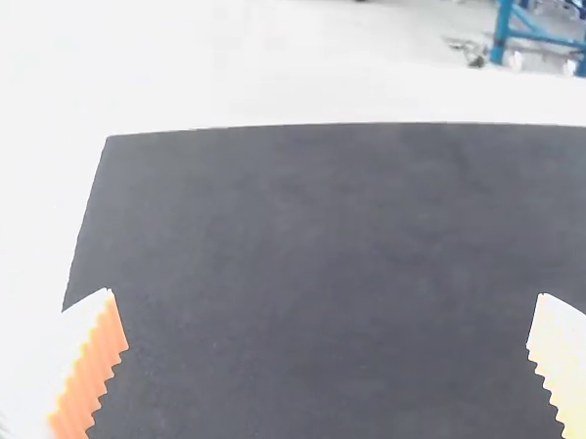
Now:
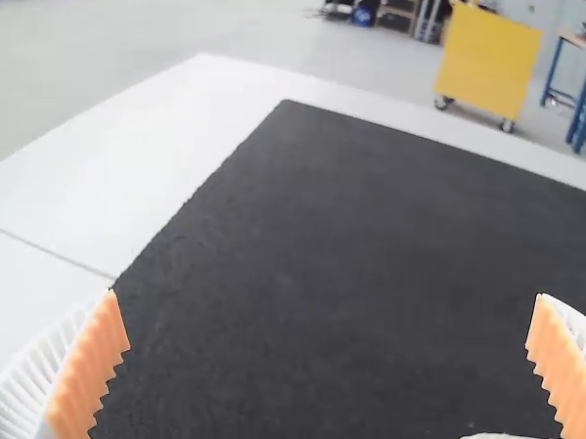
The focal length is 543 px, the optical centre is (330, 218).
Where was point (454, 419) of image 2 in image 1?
out of view
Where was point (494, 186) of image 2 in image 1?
[337, 168]
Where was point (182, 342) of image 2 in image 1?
out of view
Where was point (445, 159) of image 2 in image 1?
[280, 151]
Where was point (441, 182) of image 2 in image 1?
[279, 191]
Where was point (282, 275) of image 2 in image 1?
[153, 402]
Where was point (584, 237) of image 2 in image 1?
[447, 200]
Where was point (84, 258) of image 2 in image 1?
out of view
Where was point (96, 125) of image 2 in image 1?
out of view
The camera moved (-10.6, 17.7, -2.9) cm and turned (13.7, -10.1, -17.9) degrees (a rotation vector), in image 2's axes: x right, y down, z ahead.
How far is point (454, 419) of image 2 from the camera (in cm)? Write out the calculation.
Match in image 1: out of view, so can't triangulate
Depth ≈ 34.7 cm
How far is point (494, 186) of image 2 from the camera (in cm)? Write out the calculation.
Match in image 1: (337, 168)
Lens distortion: too large to triangulate
Depth ≈ 74.8 cm
